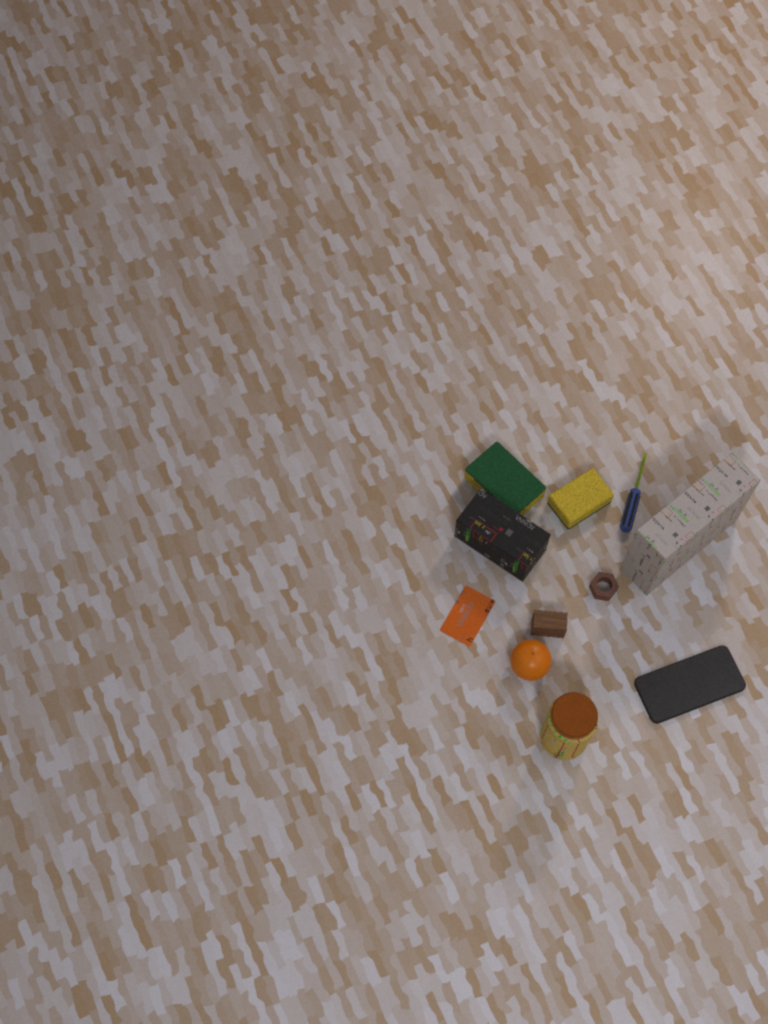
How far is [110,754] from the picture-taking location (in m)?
2.121

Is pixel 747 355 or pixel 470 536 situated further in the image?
pixel 747 355

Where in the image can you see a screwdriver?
(632, 504)

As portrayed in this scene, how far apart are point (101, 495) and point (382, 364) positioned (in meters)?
0.509

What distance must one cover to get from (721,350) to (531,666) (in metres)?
0.668

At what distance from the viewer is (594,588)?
86.94 inches

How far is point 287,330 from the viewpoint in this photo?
2409 millimetres

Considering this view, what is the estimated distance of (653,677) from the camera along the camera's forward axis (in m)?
2.166

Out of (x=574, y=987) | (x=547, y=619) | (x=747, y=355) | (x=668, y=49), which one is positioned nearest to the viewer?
(x=574, y=987)

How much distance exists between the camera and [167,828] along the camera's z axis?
207.9cm

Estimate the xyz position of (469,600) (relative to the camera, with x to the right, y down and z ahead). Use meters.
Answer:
(0.133, 0.137, 2.220)

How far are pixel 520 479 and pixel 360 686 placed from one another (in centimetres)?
41.6

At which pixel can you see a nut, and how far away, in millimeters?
[606, 579], 2224 millimeters

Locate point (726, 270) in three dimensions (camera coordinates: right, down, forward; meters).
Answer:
(0.590, -0.416, 2.462)

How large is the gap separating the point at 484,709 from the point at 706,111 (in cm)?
119.7

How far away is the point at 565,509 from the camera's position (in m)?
2.248

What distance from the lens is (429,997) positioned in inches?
78.33

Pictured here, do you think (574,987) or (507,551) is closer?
(574,987)

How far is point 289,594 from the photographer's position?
222.3 centimetres
